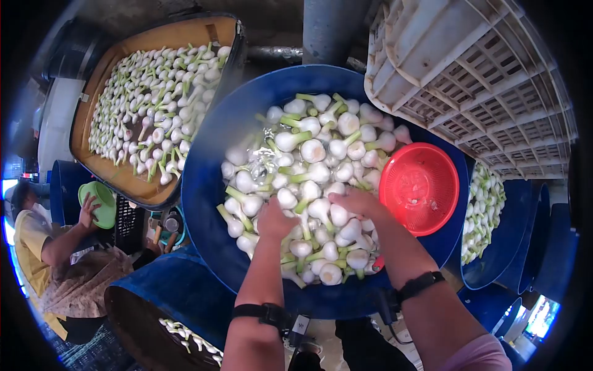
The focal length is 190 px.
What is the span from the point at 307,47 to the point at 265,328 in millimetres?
613

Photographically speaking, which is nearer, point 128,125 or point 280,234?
point 280,234

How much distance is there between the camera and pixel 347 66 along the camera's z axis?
0.60 metres

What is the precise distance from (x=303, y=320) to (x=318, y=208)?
263 mm

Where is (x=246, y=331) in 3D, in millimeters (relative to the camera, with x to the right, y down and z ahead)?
(-65, 199, 202)

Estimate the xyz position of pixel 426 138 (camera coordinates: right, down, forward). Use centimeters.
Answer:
(35.0, -13.0, 39.5)

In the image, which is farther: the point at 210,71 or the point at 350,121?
the point at 210,71

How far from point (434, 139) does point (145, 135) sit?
0.99 metres

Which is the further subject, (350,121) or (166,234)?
(166,234)

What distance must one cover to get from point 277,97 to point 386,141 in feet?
1.02

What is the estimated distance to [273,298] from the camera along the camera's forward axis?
0.26 m

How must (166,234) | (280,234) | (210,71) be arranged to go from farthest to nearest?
(166,234) → (210,71) → (280,234)

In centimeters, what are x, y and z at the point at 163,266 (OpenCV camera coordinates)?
(-35.3, 21.3, 39.5)

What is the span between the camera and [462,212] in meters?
0.32

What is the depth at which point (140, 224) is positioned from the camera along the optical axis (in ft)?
2.66

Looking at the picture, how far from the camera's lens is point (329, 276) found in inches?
16.76

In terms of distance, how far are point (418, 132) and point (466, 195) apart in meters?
0.21

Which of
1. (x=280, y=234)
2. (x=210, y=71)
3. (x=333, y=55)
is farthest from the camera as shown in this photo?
(x=210, y=71)

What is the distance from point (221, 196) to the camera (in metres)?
0.48

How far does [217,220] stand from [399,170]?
50.4cm

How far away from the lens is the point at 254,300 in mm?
248

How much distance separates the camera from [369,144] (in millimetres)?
451

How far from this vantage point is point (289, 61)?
2.105 ft
